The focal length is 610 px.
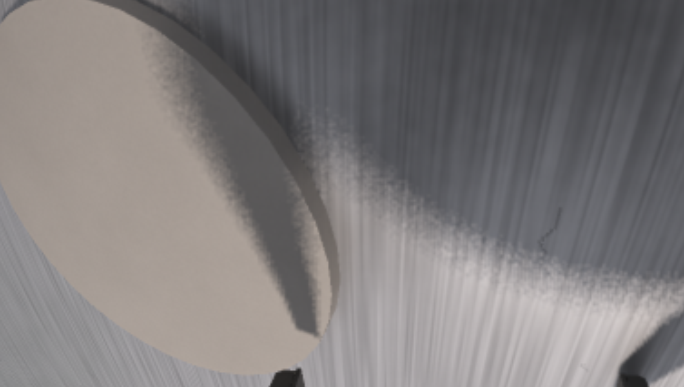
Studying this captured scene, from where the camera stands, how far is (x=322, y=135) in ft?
0.307

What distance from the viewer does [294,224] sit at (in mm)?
102

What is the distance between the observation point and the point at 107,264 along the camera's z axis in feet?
0.453

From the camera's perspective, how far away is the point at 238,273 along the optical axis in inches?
4.60

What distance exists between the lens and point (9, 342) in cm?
22.8

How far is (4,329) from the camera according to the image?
0.726ft

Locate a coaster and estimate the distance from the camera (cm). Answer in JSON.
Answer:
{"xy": [158, 182], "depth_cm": 11.1}
